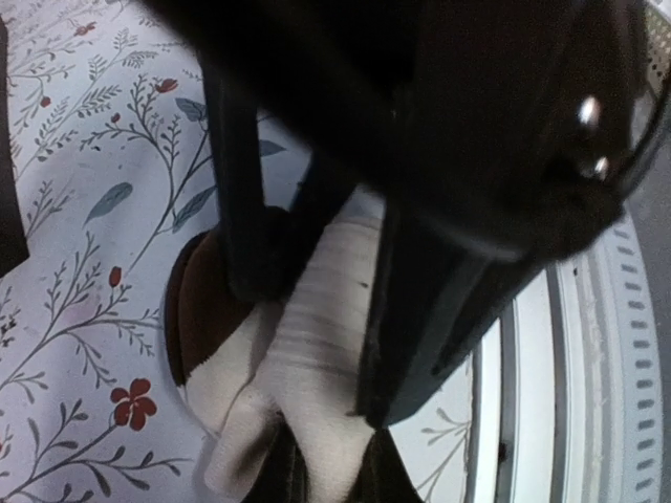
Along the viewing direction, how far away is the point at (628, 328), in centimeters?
Approximately 14cm.
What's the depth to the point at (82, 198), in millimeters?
The camera is 129mm from the point at (82, 198).
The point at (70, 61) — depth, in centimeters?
16cm from the camera.
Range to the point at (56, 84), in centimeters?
16cm or so.
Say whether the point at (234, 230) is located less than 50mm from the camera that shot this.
No
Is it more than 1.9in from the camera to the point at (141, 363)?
Yes
